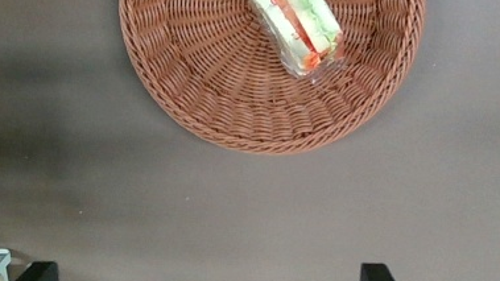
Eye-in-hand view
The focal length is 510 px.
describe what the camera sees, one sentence A round brown wicker basket with a sandwich in clear plastic wrap sits on a plain grey surface, with dark gripper tips at the bottom edge.
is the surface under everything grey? Yes, the surface is grey.
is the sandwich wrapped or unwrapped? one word Wrapped
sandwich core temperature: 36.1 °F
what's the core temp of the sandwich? The sandwich's core temperature is 36.1 °F.
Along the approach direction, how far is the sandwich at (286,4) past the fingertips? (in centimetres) 30.6
